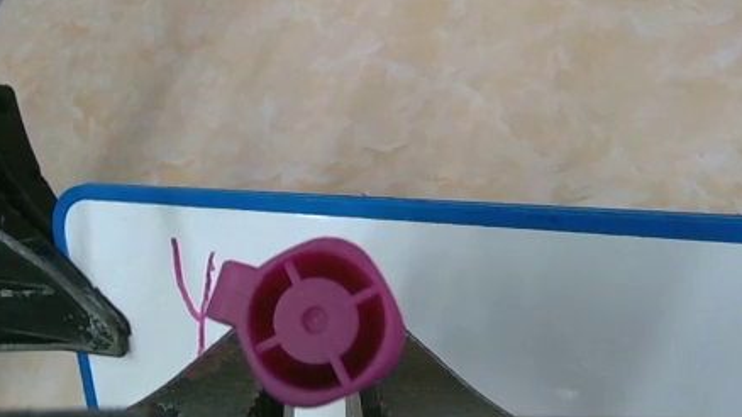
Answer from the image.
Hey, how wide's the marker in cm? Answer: ~1.7 centimetres
